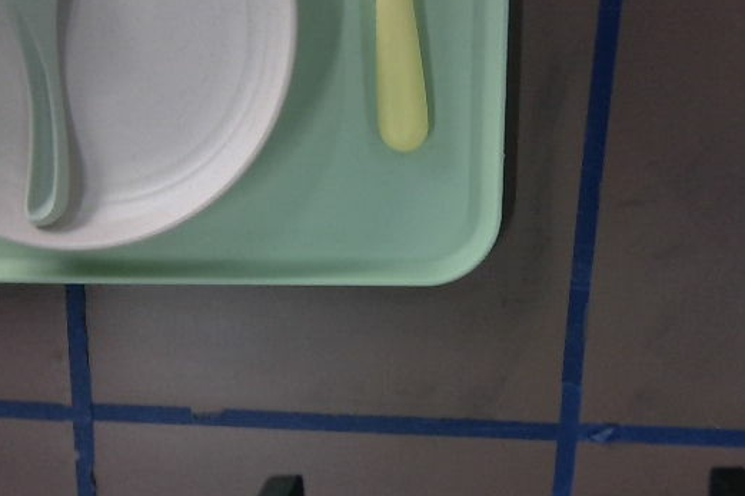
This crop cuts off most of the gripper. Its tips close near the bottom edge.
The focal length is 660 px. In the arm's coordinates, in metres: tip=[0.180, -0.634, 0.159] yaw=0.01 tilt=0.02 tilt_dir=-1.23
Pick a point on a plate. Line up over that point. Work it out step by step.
Plate: pixel (179, 6)
Spot straight below the gripper: (478, 324)
Offset right in the image ~ -0.129 m
Offset up in the image ~ 0.148 m
Image right, in the arm's axes = (cos(yaw), sin(yaw)) = (cos(0.01), sin(0.01)) = (1.000, 0.010)
Image up, in the arm's axes = (-sin(yaw), cos(yaw)) = (-0.010, 1.000)
Move = offset right * image right + offset up * image up = -0.129 * (1.000, 0.010) + 0.148 * (-0.010, 1.000) = (-0.130, 0.147) m
Target = tip + move = (0.180, -0.634) + (-0.130, 0.147) = (0.050, -0.487) m
Distance to move = sqrt((-0.130)**2 + 0.147**2) = 0.196 m
Lined up already (within 0.02 m)? 0.196 >= 0.02, so no
